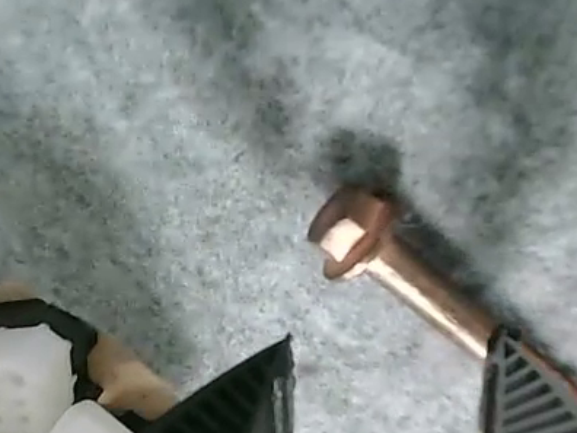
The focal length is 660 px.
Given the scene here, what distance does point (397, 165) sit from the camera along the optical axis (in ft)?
0.412

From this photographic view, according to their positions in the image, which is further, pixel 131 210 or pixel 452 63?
pixel 131 210

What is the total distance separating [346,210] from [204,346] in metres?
0.063

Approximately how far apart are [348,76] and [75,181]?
0.069 meters

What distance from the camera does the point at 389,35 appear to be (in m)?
0.114

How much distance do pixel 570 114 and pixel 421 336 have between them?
0.190 feet

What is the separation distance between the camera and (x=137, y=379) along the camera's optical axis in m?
0.183

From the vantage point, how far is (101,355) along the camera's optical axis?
0.602 ft

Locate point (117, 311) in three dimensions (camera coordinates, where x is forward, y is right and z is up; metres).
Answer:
(0.170, -0.044, -0.024)

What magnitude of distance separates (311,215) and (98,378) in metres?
0.092

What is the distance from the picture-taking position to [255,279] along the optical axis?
0.496ft

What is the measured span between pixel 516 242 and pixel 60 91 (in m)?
0.097

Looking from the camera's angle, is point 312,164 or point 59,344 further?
point 59,344

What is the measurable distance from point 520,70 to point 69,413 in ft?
0.458

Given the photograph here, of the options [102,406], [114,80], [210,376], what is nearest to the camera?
[114,80]

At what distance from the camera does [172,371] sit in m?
0.175

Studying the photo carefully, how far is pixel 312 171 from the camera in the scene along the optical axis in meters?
0.132

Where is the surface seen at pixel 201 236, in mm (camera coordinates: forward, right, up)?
(150, -20, -5)

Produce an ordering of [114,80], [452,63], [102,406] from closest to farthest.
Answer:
[452,63] < [114,80] < [102,406]

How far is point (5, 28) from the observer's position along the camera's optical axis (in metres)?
0.137

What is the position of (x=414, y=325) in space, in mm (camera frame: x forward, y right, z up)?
(144, 28, -24)

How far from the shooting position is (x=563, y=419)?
0.097 m

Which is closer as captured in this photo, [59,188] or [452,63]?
[452,63]
